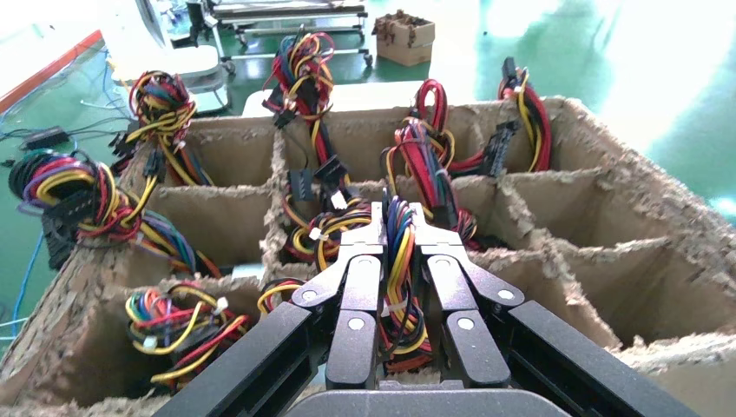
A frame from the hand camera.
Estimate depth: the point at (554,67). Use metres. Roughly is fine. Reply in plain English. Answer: As far as I can tell, the point at (554,67) is 3.00 m from the camera.
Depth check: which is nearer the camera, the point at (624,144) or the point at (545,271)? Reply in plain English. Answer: In this photo, of the point at (624,144) and the point at (545,271), the one closer to the camera is the point at (545,271).
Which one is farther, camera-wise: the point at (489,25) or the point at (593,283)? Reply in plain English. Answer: Comparing how far the point at (489,25) and the point at (593,283) are from the camera, the farther is the point at (489,25).
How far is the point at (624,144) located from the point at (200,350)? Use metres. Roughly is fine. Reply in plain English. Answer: From the point at (624,144) to the point at (200,350) it is 0.34 m.
